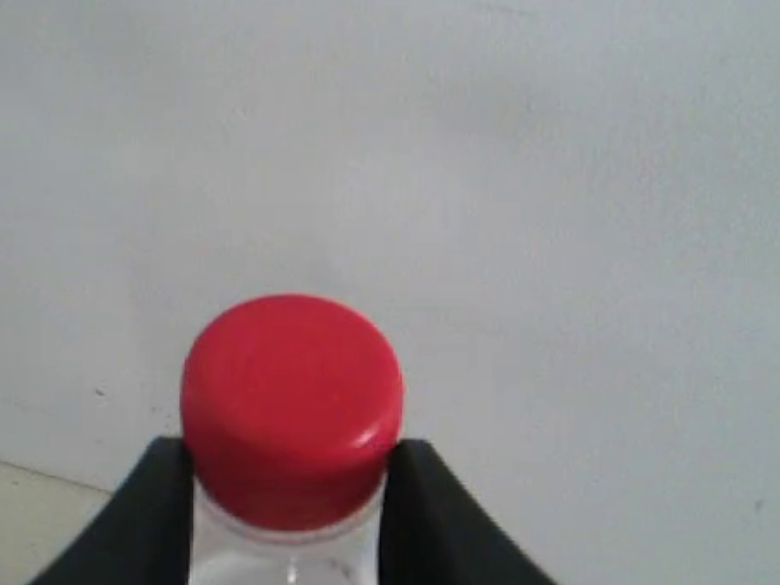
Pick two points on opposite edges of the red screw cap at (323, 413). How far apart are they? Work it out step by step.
Physical size ≈ 2.9 cm
Endpoints: (182, 413), (402, 413)
Size in pixels = 402 − 182 = 220 px
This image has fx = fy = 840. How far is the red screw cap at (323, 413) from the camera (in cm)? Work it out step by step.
Distance from the camera = focal length × physical size ÷ size in pixels = 840 × 2.9 ÷ 220 = 11.1 cm
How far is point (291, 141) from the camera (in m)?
0.225
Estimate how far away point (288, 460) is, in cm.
10.4
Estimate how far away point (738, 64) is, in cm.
18.1
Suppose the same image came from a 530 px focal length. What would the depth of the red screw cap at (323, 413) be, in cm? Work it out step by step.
Distance from the camera = focal length × physical size ÷ size in pixels = 530 × 2.9 ÷ 220 = 7.0 cm
